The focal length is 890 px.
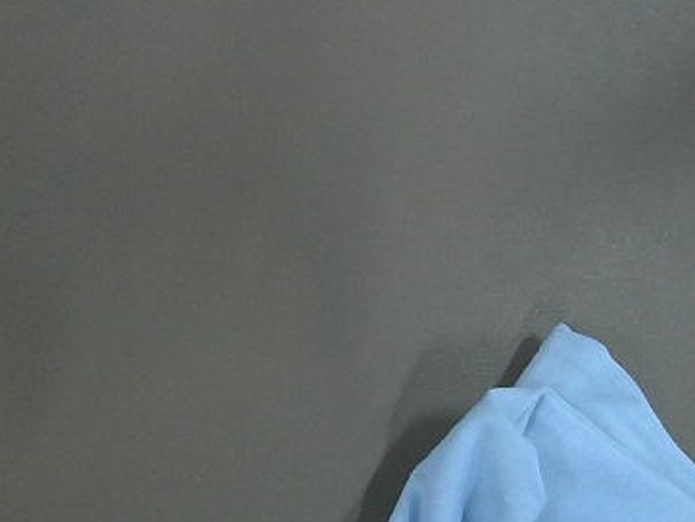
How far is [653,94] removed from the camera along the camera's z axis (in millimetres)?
306

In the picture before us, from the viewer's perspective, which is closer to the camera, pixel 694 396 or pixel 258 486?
pixel 258 486

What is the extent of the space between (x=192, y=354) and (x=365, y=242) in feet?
0.197

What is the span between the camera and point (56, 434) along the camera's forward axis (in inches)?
9.18

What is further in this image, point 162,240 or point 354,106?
point 354,106

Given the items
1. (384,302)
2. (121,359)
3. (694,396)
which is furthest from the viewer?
(694,396)

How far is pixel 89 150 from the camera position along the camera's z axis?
0.252 meters

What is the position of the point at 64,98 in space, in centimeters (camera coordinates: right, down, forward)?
(-7.9, -4.6, 25.3)

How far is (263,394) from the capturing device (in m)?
0.249

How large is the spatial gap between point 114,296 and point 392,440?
8.7 cm

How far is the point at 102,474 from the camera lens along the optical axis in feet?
0.767

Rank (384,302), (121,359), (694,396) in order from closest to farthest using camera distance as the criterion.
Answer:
(121,359)
(384,302)
(694,396)

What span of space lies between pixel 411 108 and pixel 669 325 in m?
0.109

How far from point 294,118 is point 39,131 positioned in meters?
0.072

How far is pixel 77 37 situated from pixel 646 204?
0.613ft

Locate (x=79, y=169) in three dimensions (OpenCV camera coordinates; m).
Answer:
(-0.074, -0.025, 0.250)

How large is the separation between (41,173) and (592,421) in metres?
0.171

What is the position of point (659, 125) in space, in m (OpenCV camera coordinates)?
(0.108, -0.047, 0.304)

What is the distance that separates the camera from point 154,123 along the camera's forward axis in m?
0.258

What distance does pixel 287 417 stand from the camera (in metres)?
0.250

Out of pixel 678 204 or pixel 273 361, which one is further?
pixel 678 204

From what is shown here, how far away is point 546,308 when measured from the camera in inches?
10.93

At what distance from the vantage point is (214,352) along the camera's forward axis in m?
0.248
